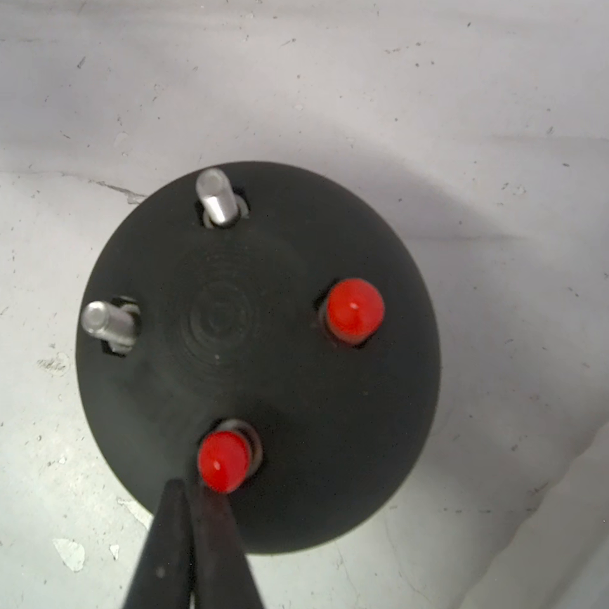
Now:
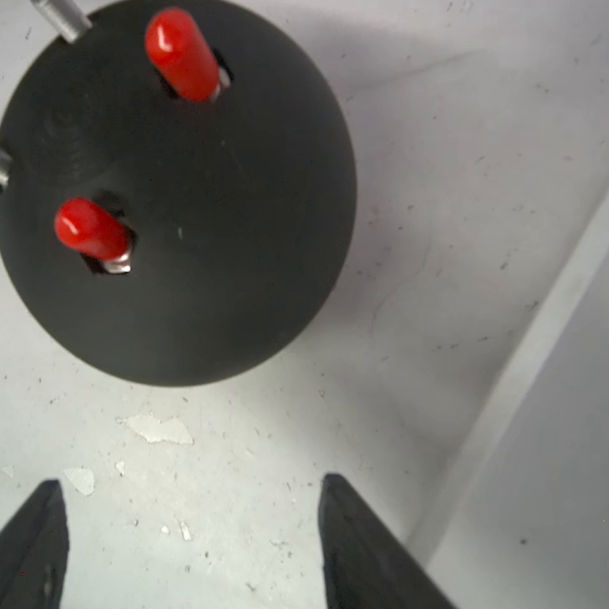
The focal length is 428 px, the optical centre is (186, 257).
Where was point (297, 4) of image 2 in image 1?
[364, 133]
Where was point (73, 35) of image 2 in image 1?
[221, 216]
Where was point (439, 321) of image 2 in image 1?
[449, 484]
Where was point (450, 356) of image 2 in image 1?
[454, 521]
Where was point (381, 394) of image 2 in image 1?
[385, 541]
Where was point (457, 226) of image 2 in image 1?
[478, 398]
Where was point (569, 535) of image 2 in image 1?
out of view
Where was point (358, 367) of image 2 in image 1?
hidden
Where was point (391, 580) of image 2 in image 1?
on the gripper
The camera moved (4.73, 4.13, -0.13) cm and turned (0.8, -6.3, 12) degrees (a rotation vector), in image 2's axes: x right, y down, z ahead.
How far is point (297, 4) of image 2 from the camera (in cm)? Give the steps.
Same point in image 1: (364, 133)
Lens distortion: small, but non-square pixels can throw off triangulation
Depth: about 21.8 cm
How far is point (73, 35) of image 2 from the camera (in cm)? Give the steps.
Same point in image 1: (221, 216)
Lens distortion: small, but non-square pixels can throw off triangulation
Depth: about 10.9 cm
